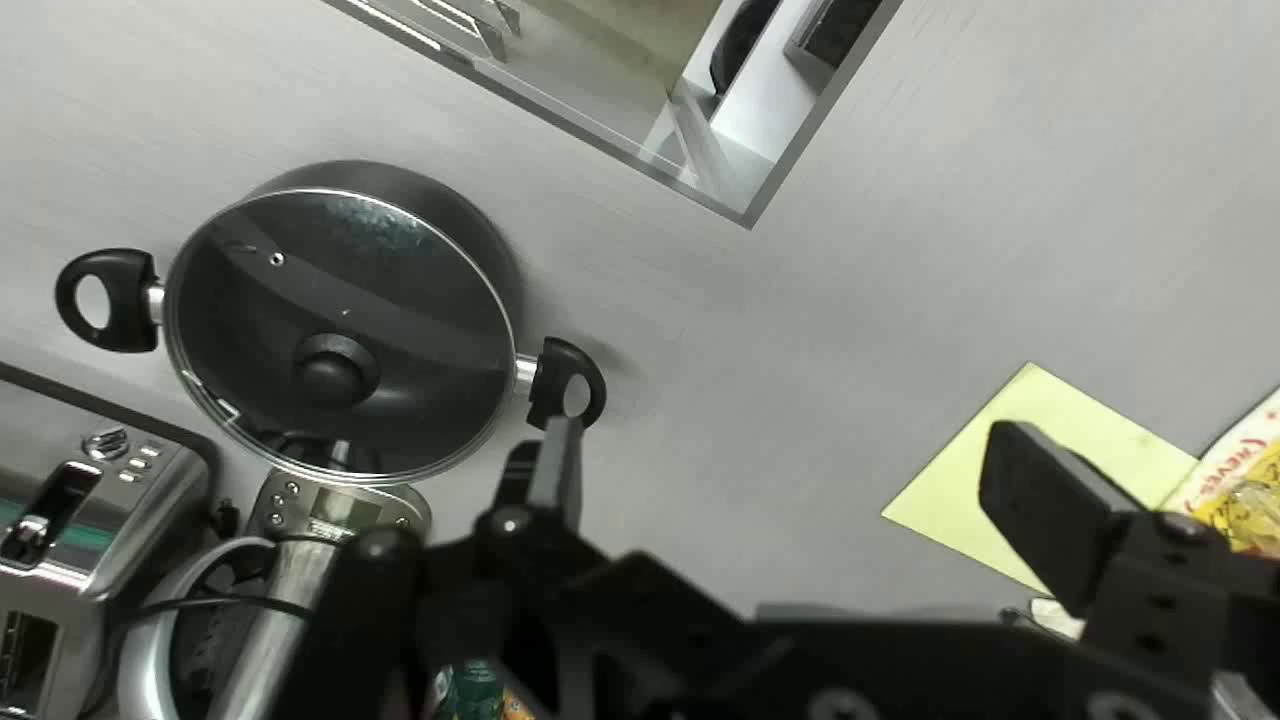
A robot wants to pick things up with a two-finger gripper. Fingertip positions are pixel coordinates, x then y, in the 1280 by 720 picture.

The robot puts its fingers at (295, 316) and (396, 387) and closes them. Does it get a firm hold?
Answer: Yes

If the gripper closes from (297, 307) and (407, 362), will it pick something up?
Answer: No

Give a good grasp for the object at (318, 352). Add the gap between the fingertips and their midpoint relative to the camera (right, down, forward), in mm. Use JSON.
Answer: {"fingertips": [[286, 331], [395, 382]], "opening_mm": 77, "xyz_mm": [-206, -3, 503]}

